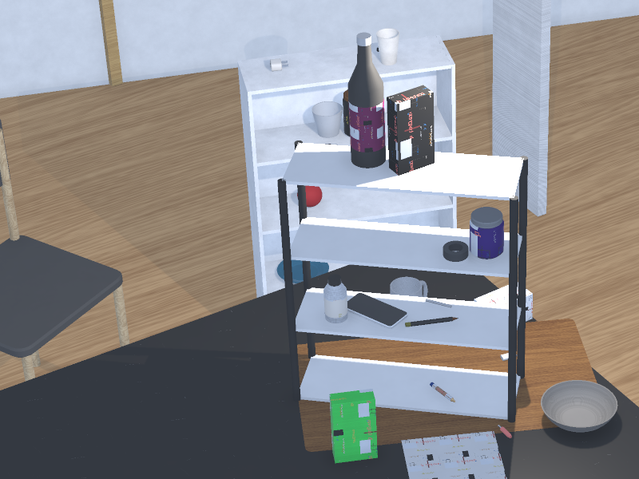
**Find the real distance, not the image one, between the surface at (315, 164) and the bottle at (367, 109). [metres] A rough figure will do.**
0.2

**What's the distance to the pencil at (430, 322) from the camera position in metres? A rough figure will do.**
4.2

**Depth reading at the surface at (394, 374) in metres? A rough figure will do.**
4.4

